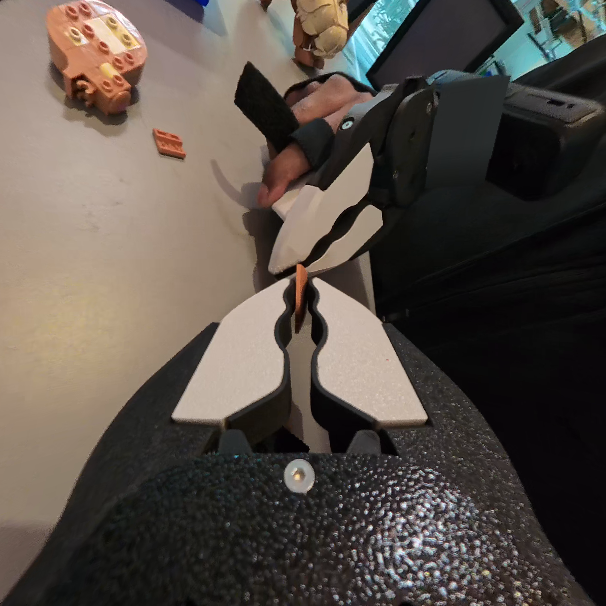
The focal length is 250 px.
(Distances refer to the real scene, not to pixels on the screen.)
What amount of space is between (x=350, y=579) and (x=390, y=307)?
0.243m

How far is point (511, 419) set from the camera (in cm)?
18.3

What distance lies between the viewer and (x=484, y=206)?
0.232 metres

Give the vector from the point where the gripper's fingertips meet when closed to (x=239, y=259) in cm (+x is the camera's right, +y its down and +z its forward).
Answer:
(-4.3, -1.9, 3.2)

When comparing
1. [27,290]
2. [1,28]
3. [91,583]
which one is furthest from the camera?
[1,28]

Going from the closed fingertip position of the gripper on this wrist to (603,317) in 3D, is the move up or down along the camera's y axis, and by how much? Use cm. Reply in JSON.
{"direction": "down", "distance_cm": 2.0}

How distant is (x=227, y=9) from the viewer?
27.9cm

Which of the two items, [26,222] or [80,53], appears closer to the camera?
[26,222]

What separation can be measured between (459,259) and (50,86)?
0.979 feet

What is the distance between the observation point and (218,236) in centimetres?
16.9

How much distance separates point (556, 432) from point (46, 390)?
0.905 feet

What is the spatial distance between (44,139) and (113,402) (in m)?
0.130

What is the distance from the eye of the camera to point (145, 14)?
0.195 meters

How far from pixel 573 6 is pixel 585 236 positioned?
626.6 centimetres

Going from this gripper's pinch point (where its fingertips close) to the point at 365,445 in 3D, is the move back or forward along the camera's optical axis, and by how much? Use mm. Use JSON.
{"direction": "back", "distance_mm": 86}

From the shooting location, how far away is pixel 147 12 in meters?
0.198

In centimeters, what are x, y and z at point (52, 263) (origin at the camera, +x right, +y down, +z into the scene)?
(-10.8, -1.7, 10.9)

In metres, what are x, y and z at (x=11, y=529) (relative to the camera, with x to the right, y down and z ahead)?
(-0.092, 0.072, 0.080)

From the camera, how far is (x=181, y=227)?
0.154m

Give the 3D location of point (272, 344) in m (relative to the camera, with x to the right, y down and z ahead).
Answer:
(-0.010, 0.014, 0.085)

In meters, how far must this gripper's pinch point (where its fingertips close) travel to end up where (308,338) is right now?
0.061

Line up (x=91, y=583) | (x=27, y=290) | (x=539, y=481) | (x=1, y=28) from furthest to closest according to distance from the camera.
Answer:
(x=539, y=481), (x=1, y=28), (x=27, y=290), (x=91, y=583)

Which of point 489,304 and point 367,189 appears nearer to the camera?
point 367,189

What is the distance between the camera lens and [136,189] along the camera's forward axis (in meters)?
0.144

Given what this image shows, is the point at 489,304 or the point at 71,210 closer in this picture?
the point at 71,210

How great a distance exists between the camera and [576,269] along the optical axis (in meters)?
0.176

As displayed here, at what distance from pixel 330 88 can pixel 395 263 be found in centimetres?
16.6
